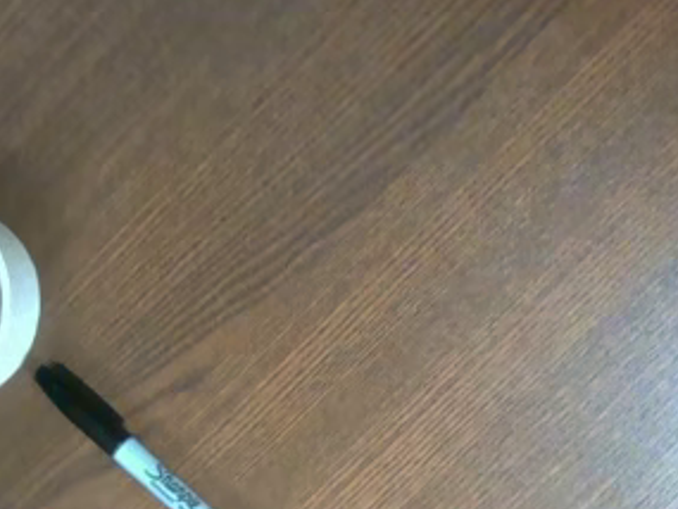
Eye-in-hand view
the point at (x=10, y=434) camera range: 33.6 cm
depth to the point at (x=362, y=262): 32.7 cm
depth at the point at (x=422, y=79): 32.9 cm
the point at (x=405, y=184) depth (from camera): 32.7 cm
